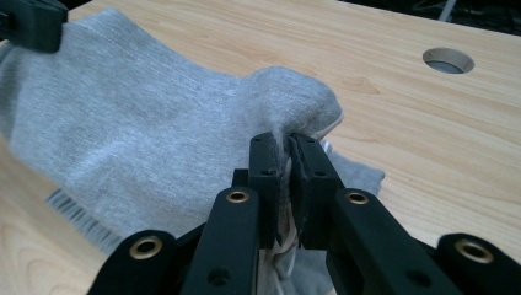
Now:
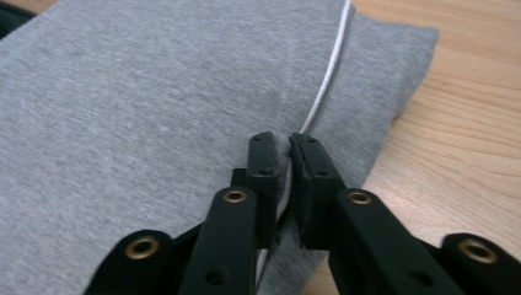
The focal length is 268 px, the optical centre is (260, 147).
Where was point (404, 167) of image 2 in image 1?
hidden
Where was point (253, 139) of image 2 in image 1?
on the gripper
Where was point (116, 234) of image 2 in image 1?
hidden
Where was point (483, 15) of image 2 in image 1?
[440, 132]
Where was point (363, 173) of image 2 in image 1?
hidden
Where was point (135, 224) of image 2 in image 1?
hidden
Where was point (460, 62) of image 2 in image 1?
[422, 164]
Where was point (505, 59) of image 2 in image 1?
[454, 166]
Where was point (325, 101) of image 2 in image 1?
hidden
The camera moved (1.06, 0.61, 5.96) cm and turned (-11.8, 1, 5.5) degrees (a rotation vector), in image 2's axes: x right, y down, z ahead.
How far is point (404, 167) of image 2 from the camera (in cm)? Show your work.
In image 1: hidden, so can't triangulate
Depth by eye ≈ 12.5 cm
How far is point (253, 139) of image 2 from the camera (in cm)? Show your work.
In image 1: it moves with the camera, so can't triangulate
Depth by eye ≈ 9.8 cm
